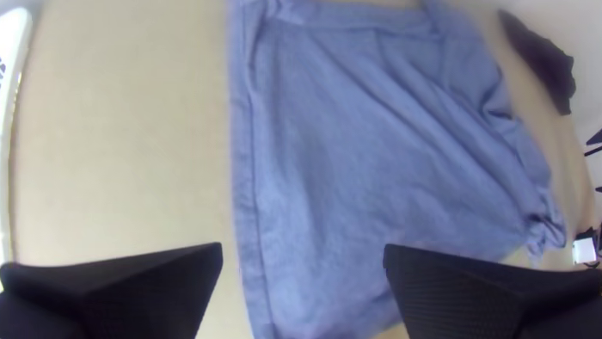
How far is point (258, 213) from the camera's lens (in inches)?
10.73

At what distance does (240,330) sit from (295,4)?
1.319ft

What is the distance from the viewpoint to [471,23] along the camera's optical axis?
0.481 metres

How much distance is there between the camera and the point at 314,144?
31.1 cm

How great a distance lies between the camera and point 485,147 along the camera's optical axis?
383 millimetres

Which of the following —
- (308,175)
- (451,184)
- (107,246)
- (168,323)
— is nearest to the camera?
(168,323)

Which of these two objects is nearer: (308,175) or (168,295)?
(168,295)

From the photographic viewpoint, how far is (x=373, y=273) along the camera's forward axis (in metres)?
0.287

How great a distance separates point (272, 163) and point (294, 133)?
0.041m

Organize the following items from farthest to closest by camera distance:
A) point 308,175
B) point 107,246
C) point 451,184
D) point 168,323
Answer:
point 451,184 > point 308,175 > point 107,246 > point 168,323

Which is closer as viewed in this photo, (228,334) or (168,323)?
(168,323)

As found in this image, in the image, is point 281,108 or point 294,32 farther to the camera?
point 294,32

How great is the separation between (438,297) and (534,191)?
49.8cm

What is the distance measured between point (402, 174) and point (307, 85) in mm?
150

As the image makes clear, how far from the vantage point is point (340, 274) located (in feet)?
0.909

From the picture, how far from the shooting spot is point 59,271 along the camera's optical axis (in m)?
0.048

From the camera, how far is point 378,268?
0.951 feet

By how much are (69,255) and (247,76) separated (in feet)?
0.861

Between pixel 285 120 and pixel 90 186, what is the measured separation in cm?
21.1

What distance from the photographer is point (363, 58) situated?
1.220 feet

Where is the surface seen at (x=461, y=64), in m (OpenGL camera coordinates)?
(0.279, 0.185, -0.440)

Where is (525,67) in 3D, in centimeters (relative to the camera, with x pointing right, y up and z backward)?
(56.7, 26.3, -56.2)

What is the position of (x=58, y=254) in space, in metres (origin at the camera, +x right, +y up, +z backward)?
(-0.230, -0.078, -0.201)
